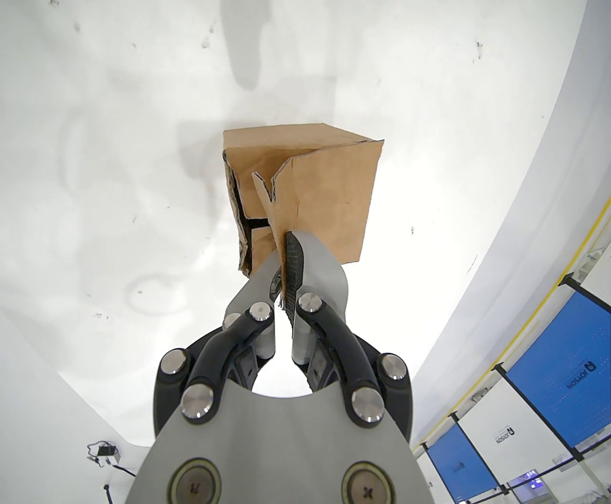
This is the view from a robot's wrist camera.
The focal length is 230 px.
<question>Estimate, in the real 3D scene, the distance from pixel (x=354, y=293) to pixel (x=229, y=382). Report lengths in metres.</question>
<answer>0.266 m</answer>
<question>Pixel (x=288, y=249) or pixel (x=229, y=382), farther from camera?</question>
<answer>Pixel (x=288, y=249)</answer>
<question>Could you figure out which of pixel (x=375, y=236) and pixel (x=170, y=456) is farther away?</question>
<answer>Pixel (x=375, y=236)</answer>
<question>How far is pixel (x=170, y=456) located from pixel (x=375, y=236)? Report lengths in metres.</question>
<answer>0.253 m</answer>
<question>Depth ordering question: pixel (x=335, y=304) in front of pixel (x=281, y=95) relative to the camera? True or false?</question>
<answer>True</answer>
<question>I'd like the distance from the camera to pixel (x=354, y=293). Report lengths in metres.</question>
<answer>0.307 m</answer>
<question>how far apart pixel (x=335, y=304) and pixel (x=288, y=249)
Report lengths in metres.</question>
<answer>0.039 m</answer>
